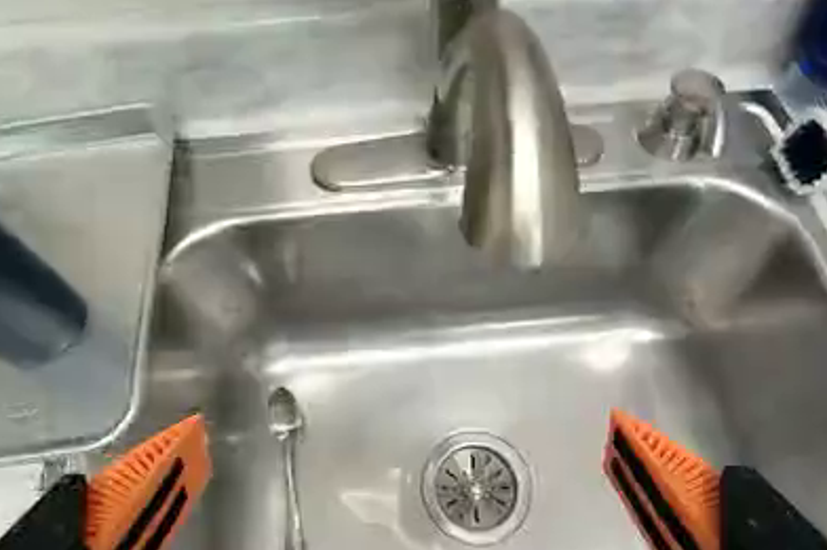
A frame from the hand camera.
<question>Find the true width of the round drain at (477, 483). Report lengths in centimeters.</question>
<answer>11.1 centimeters.</answer>
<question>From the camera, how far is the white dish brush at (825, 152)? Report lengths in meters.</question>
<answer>0.388 meters.</answer>
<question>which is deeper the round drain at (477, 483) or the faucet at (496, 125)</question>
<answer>The round drain.</answer>
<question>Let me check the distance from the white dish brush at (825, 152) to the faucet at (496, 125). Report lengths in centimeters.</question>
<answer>35.1 centimeters.</answer>
